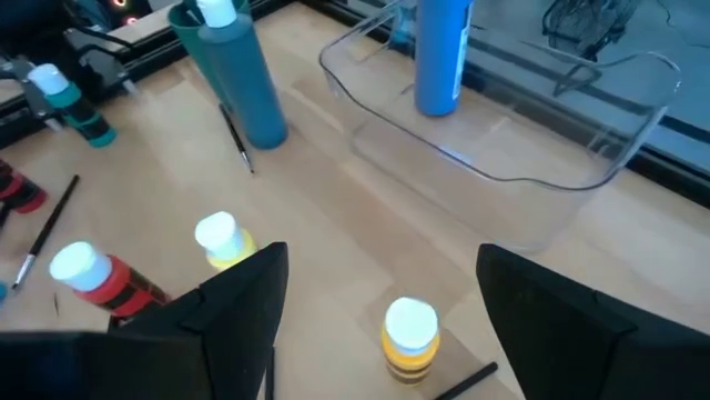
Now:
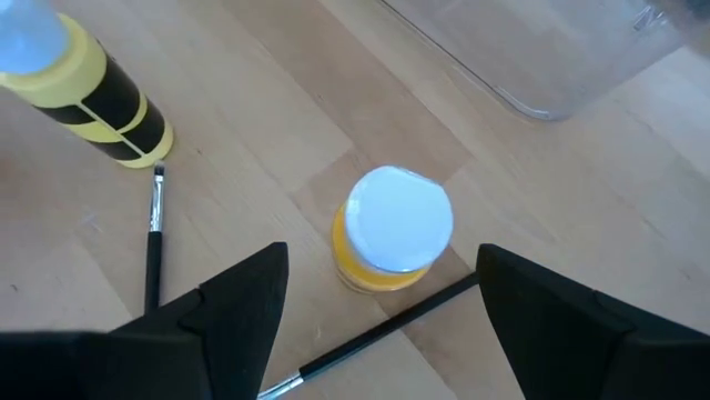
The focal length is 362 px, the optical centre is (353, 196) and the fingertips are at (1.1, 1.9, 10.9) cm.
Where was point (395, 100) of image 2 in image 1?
[421, 249]
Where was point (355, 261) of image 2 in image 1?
[395, 346]
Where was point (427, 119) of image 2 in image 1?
[443, 261]
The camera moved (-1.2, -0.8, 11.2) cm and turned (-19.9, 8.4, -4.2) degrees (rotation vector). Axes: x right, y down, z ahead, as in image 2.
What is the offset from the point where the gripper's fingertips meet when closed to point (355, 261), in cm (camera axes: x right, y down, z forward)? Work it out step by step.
Same point in image 1: (395, 346)
Lens distortion: small
Corrected for the turn = (395, 346) rotated by (19.9, -8.4, 4.2) degrees = (334, 213)
Disparity in y = 213 - 261 = -48 px
Pixels from centre = 213 - 196 = 17 px
Depth = (focal length * move down - pixels from centre * move ahead) / disparity = (362 * (-0.8) - 17 * 11.2) / (-48) = (-289.6 - 190.4) / (-48) = -480 / (-48) = 10.0 cm
Right of the camera = (x - centre x) * depth / focal length = (355 - 353) * 10.0 / 362 = 0.1 cm
Down from the camera = (y - centre y) * depth / focal length = (261 - 196) * 10.0 / 362 = 1.8 cm
Offset = (right, down, depth) - fingertips = (0.1, 1.8, 10.0) - (1.1, 1.9, 10.9) = (-1.0, -0.1, -0.9) cm
Between the fingers? yes
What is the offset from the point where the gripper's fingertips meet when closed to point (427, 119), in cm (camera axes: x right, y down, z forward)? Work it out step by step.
Same point in image 1: (443, 261)
Lens distortion: small
Corrected for the turn = (443, 261) rotated by (19.9, -8.4, 4.2) degrees = (387, 138)
Disparity in x = 387 - 427 = -40 px
Pixels from centre = 387 - 353 = 34 px
Depth = (focal length * move right - pixels from centre * move ahead) / disparity = (362 * (-1.2) - 34 * 11.2) / (-40) = (-434.4 - 380.8) / (-40) = -815.2 / (-40) = 20.4 cm
Right of the camera = (x - centre x) * depth / focal length = (427 - 353) * 20.4 / 362 = 4.2 cm
Down from the camera = (y - centre y) * depth / focal length = (119 - 196) * 20.4 / 362 = -4.3 cm
Offset = (right, down, depth) - fingertips = (4.2, -4.3, 20.4) - (1.1, 1.9, 10.9) = (3.1, -6.2, 9.5) cm
Between the fingers? no
